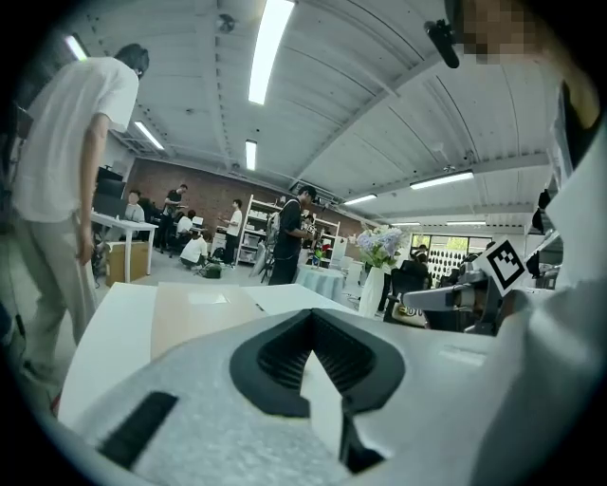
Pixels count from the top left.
Q: Which one's nearer, the spot at pixel (x=225, y=268) or the spot at pixel (x=322, y=150)?
(1) the spot at pixel (x=322, y=150)
(2) the spot at pixel (x=225, y=268)
A: (1)
Q: Work out how far the spot at pixel (x=203, y=177) is from the camera's viewpoint.
(1) 6.52 meters
(2) 21.03 meters
(3) 3.63 meters
(4) 11.71 meters
A: (3)
Q: Would the spot at pixel (x=338, y=124) be more than 1 meter from the camera in this shot?
(1) No
(2) Yes
A: (2)
Q: Is the spot at pixel (x=360, y=170) more distant from the camera than 5.2 meters?
(1) No
(2) Yes
A: (1)
Q: distance the spot at pixel (x=338, y=124) and the spot at pixel (x=420, y=198)
(1) 3.13 meters
(2) 4.71 meters
A: (1)
Q: Can you tell how far the spot at pixel (x=296, y=174) is from the camera?
(1) 9.31 meters
(2) 2.49 meters
(3) 6.00 meters
(4) 3.87 meters
A: (4)
Q: What's the spatial distance between the spot at pixel (x=296, y=174) and the spot at pixel (x=322, y=150)?
(1) 4.79 meters
(2) 8.34 meters
(3) 2.75 meters
(4) 1.57 meters
A: (4)
